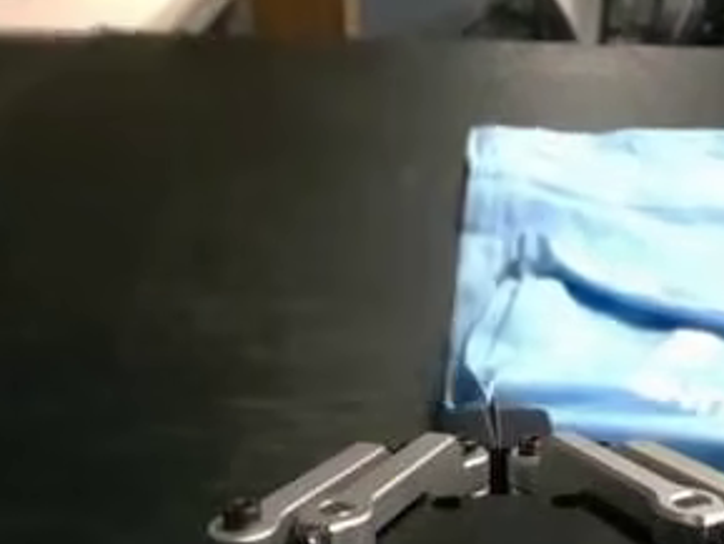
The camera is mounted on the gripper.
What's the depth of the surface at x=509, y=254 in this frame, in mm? About 319 mm
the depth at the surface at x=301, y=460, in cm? About 23.6 cm
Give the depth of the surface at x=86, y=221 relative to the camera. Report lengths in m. About 0.361 m
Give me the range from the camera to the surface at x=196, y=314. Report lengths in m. About 0.299 m
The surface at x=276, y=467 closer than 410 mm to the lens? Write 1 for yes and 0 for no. 1
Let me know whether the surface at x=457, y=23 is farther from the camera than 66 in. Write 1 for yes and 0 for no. 1
